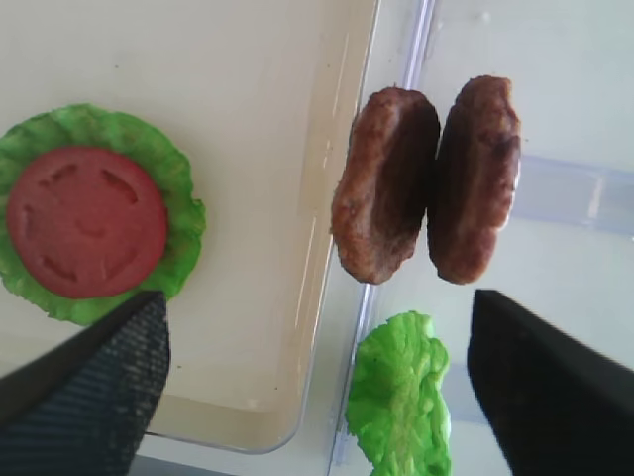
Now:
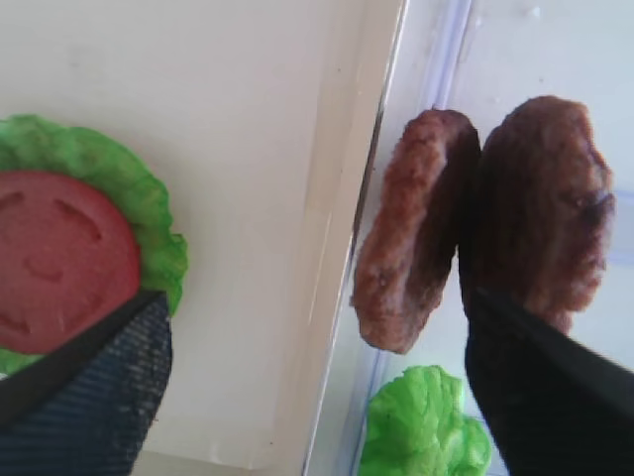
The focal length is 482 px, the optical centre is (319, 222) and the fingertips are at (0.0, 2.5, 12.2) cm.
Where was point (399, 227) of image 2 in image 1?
[364, 168]
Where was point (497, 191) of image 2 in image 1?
[450, 155]
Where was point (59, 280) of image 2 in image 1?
[103, 236]
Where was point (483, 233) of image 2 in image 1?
[442, 191]
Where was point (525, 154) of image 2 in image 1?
[467, 120]
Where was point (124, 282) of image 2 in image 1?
[155, 237]
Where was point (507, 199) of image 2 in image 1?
[455, 158]
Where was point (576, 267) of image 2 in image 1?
[492, 189]
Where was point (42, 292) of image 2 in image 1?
[88, 246]
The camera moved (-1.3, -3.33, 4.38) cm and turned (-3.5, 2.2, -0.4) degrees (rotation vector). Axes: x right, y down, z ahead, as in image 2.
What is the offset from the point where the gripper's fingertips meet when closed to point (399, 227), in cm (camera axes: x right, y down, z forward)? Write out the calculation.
Same point in image 1: (364, 168)
Lens distortion: small
Corrected for the turn = (364, 168) rotated by (3.5, -2.2, 0.4) degrees = (346, 138)
Shift in y = 138 − 227 = -89 px
Pixels from centre = 138 − 222 = -84 px
Depth = (focal length × move down − pixels from centre × move ahead) / shift = (482 × (-3.33) − (-84) × 4.38) / (-89) = (-1605.06 − (-367.92)) / (-89) = -1237.14 / (-89) = 13.9 cm
Right of the camera = (x − centre x) × depth / focal length = (399 − 319) × 13.9 / 482 = 2.3 cm
Down from the camera = (y − centre y) × depth / focal length = (227 − 222) × 13.9 / 482 = 0.1 cm
From the fingertips = (right, down, depth) − fingertips = (2.3, 0.1, 13.9) − (0.0, 2.5, 12.2) = (2.3, -2.4, 1.7) cm
Would closing now pinch that exact spot? no
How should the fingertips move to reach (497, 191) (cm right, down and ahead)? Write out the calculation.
Same point in image 1: (450, 155)
Lens distortion: small
Corrected for the turn = (450, 155) rotated by (3.5, -2.2, 0.4) degrees = (432, 126)
Shift in x = 432 − 497 = -65 px
Pixels from centre = 432 − 319 = 113 px
Depth = (focal length × move right − pixels from centre × move ahead) / shift = (482 × (-1.3) − 113 × 4.38) / (-65) = (-626.6 − 494.94) / (-65) = -1121.54 / (-65) = 17.3 cm
Right of the camera = (x − centre x) × depth / focal length = (497 − 319) × 17.3 / 482 = 6.4 cm
Down from the camera = (y − centre y) × depth / focal length = (191 − 222) × 17.3 / 482 = -1.1 cm
From the fingertips = (right, down, depth) − fingertips = (6.4, -1.1, 17.3) − (0.0, 2.5, 12.2) = (6.4, -3.6, 5.1) cm
Would closing now pinch that exact spot? no
